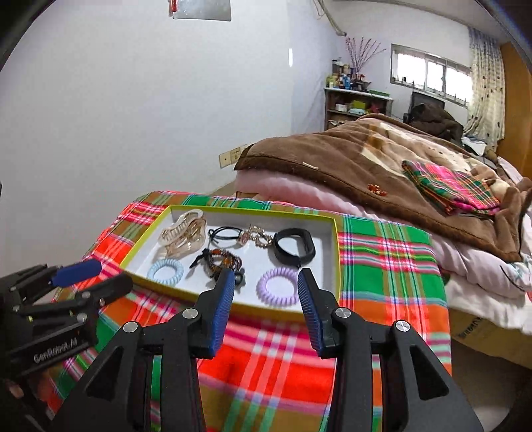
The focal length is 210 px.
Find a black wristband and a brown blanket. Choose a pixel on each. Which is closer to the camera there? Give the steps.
Black wristband: pixel (285, 258), depth ≈ 25.3 cm
Brown blanket: pixel (355, 155), depth ≈ 54.9 cm
Depths: 25.3 < 54.9
Answer: black wristband
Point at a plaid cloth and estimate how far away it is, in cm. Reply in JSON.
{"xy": [255, 386], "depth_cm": 14.5}
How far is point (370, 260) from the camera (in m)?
0.253
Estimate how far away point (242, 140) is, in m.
1.270
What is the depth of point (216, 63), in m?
0.859
